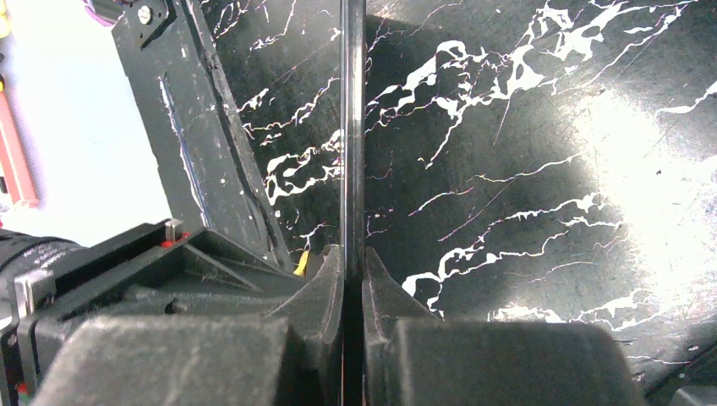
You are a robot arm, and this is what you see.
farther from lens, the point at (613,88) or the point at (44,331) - the point at (613,88)
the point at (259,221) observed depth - 36.7 cm
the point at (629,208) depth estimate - 21.7 cm
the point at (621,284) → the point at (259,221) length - 29.9 cm
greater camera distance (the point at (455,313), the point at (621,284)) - the point at (455,313)
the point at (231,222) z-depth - 38.7 cm
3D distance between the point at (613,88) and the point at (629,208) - 7.2 cm
